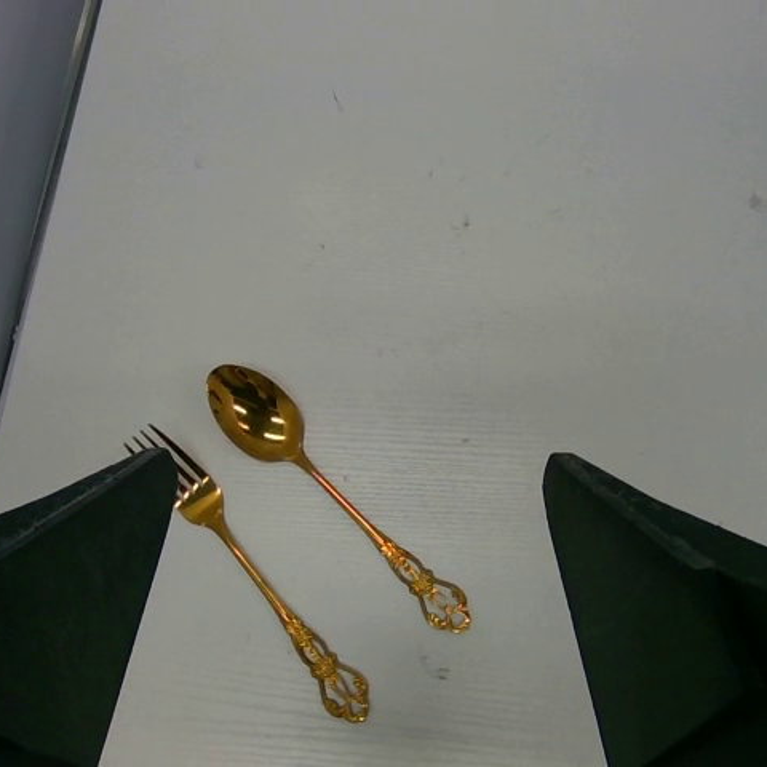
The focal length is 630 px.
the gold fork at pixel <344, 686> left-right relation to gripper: left
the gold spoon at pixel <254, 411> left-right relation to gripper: left
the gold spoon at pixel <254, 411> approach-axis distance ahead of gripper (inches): 5.4
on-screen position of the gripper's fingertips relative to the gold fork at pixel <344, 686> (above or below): above
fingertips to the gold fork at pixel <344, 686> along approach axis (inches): 0.4
